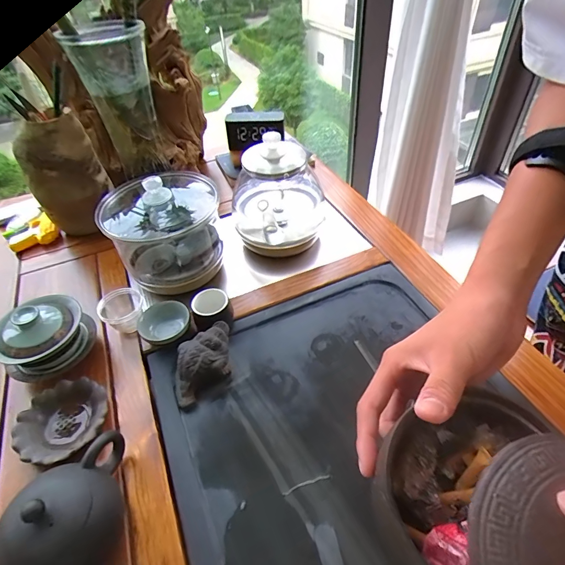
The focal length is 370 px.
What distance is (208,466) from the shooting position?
1.212 ft

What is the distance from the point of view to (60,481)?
0.309 meters

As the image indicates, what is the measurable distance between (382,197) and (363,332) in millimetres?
824

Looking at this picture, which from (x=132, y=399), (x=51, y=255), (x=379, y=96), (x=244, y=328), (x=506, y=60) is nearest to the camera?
(x=132, y=399)

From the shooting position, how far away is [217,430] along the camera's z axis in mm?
399

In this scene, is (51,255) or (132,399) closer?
(132,399)

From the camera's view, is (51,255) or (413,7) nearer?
(51,255)

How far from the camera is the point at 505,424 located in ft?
0.832

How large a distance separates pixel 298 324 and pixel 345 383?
99mm

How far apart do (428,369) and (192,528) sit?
255mm

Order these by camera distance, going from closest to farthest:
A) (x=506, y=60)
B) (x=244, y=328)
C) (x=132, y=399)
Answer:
(x=132, y=399), (x=244, y=328), (x=506, y=60)

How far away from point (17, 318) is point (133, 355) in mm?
135

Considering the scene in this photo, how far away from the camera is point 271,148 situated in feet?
1.690

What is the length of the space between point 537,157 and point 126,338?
19.05 inches

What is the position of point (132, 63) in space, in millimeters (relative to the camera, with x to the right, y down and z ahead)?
(-227, -332, 563)

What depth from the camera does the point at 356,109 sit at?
1.215 meters

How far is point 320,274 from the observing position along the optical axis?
0.545 m

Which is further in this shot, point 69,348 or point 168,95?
point 168,95

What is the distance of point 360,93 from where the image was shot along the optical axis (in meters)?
1.190

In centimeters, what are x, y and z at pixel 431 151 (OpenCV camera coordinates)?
(43.7, -38.2, 108.6)

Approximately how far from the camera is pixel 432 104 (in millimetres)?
997

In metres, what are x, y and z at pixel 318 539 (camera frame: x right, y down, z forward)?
(0.032, 0.227, 0.328)
